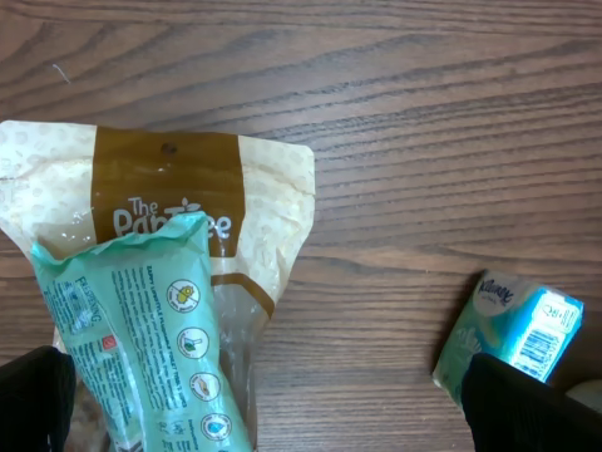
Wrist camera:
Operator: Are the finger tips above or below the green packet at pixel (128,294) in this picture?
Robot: below
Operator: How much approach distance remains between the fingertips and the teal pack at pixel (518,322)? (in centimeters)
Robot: 8.4 cm
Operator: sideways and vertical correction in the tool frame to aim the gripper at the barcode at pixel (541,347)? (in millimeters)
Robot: right 131 mm and down 62 mm
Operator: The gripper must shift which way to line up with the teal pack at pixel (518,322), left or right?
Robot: right
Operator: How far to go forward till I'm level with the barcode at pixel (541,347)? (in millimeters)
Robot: 76 mm
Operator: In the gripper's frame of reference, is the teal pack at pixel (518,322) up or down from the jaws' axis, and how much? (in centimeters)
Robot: down 5.4 cm
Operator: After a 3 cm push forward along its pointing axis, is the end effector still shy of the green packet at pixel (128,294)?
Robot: yes
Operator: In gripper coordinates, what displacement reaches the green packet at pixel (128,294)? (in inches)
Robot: left 2.0 in, down 0.8 in and forward 2.3 in
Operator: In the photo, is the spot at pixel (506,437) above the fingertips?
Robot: no
